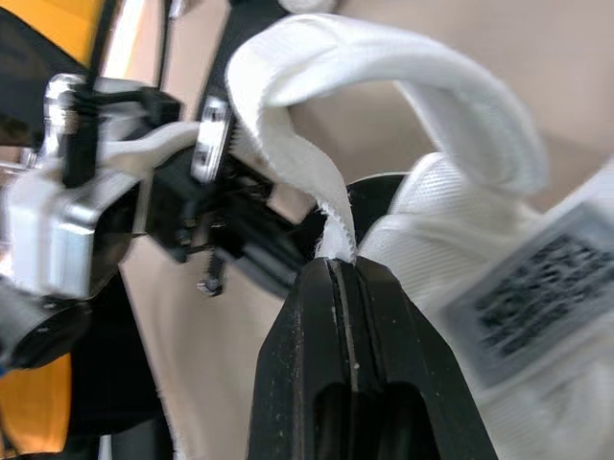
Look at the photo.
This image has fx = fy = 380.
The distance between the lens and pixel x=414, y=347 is sixty-two millimetres.
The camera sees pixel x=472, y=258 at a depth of one hundred fourteen millimetres.
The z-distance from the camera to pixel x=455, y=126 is eighty-eight millimetres.
